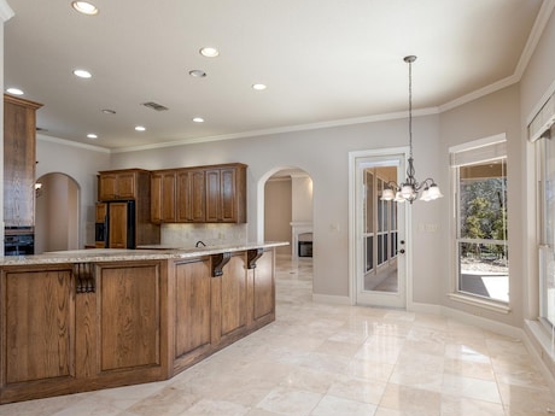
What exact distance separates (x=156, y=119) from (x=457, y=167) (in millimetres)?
4501

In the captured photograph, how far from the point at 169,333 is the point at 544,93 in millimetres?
3604

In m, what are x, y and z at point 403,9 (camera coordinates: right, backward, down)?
(0.96, -2.68, -1.51)

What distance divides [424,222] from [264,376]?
3238 mm

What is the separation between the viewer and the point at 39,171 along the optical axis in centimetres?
651

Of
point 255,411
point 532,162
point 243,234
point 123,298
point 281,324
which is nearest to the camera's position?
point 255,411

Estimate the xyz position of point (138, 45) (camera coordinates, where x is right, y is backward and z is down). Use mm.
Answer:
(-1263, -3287, -1479)

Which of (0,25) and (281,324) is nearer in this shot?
(0,25)

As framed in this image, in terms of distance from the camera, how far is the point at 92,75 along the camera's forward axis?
13.0ft

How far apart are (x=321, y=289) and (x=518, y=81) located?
12.5 feet

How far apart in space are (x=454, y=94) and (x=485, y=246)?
6.41 ft

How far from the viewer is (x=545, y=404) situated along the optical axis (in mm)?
2406

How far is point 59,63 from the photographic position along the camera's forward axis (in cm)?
366

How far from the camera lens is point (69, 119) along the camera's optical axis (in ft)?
18.4

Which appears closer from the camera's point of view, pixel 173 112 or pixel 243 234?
pixel 173 112

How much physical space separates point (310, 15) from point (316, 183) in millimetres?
3179

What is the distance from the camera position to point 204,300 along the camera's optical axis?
11.2 ft

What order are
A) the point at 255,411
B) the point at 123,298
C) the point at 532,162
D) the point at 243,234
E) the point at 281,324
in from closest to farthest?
the point at 255,411 < the point at 123,298 < the point at 532,162 < the point at 281,324 < the point at 243,234

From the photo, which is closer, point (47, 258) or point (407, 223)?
point (47, 258)

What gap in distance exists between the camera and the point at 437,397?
2536mm

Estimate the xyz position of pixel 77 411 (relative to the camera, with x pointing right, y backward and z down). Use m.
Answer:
(-1.36, -2.41, 1.39)

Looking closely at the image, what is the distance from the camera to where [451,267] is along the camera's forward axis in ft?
15.4

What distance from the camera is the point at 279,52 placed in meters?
3.40
